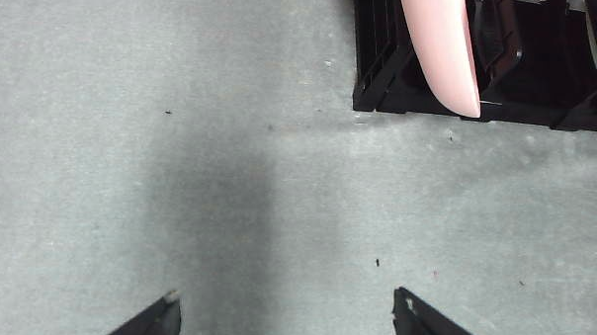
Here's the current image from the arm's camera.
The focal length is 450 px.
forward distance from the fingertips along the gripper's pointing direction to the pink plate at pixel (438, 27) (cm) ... 13.0
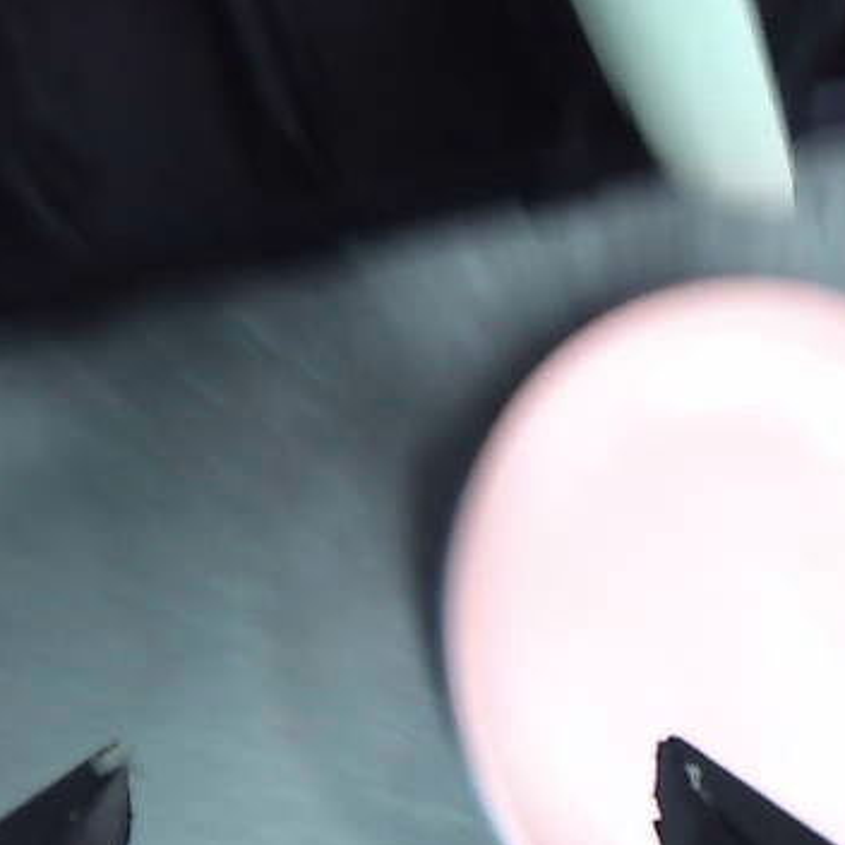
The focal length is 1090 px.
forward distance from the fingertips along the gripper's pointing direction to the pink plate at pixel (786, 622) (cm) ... 18.9
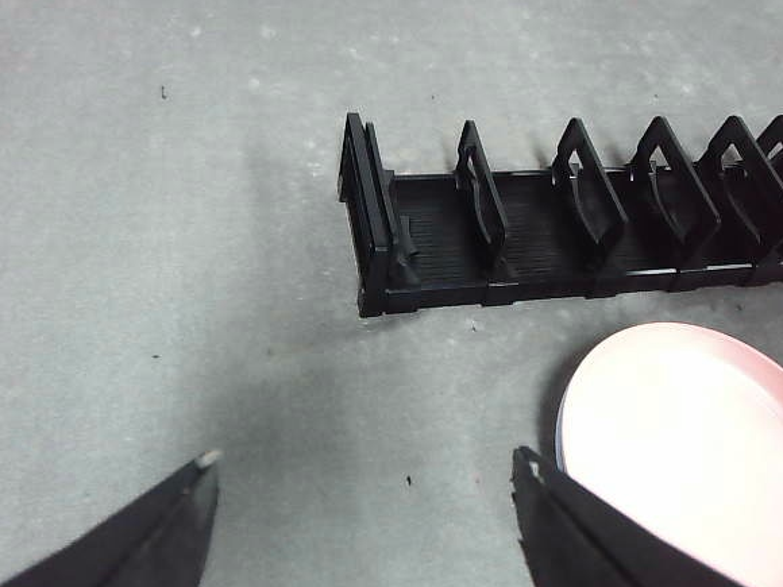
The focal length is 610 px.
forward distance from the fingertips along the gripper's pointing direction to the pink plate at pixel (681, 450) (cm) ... 24.2
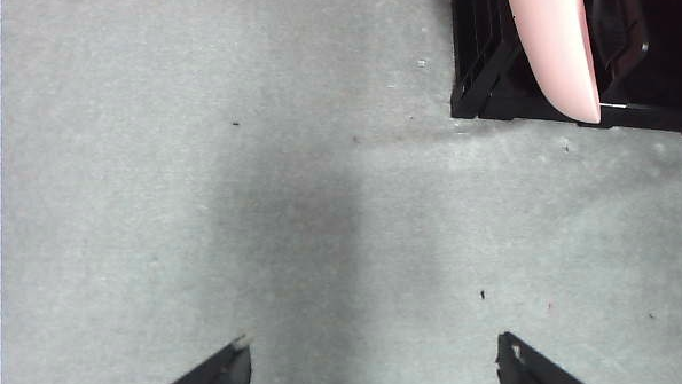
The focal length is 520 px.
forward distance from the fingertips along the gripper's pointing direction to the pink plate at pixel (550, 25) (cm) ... 13.0
